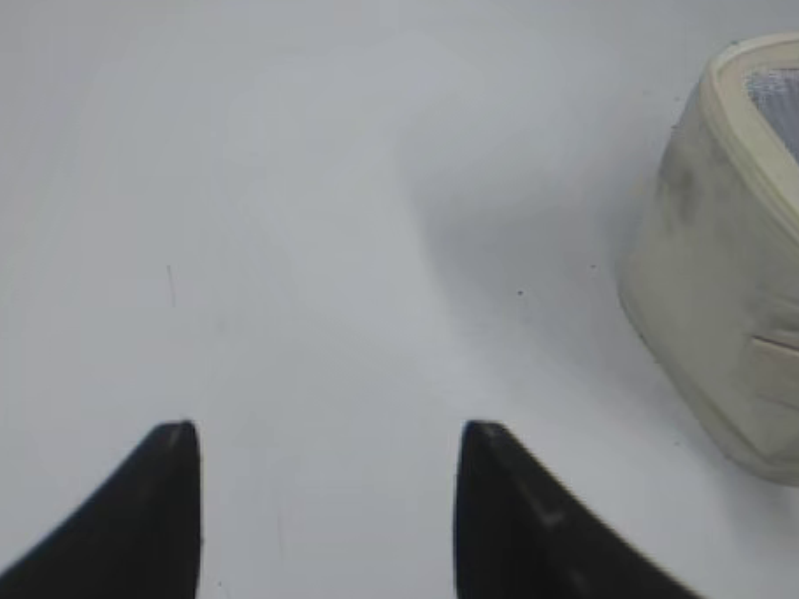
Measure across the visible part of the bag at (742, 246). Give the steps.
Real span ≈ 18.7 cm
Opposite edges: (742, 41), (742, 464)
Apparent span = 464 - 41 = 423 px
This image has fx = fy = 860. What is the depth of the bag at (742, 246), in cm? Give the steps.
Distance from the camera = focal length · real span / apparent span = 860 · 18.7 / 423 = 38.0 cm
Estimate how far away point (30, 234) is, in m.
0.513
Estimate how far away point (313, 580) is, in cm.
36.1
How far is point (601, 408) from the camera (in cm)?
41.8
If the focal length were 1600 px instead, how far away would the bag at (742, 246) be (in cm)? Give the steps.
Distance from the camera = focal length · real span / apparent span = 1600 · 18.7 / 423 = 70.7 cm
